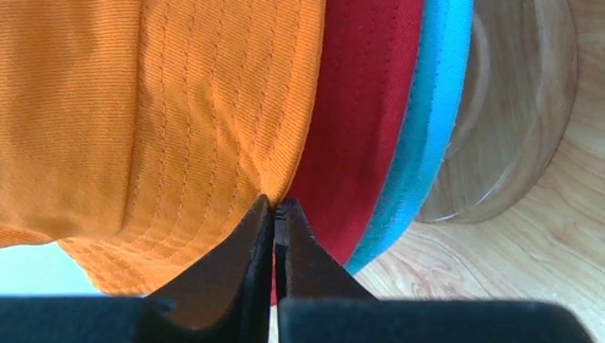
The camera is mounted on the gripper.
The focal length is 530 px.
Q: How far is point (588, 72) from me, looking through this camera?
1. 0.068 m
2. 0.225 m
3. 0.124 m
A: 2.
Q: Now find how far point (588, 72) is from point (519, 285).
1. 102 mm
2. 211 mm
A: 1.
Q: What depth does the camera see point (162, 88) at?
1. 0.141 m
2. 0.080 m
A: 1.
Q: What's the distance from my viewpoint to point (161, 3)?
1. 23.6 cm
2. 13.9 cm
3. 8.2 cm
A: 2.
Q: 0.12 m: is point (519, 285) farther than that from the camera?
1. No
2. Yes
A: 2.
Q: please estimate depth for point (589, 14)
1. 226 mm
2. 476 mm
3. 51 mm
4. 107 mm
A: 1.
